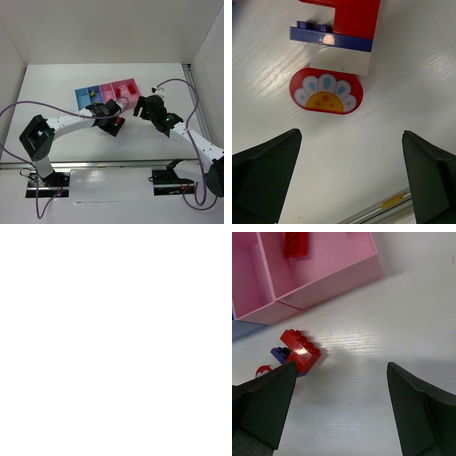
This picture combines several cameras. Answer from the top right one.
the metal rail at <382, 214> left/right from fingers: Right by 45 millimetres
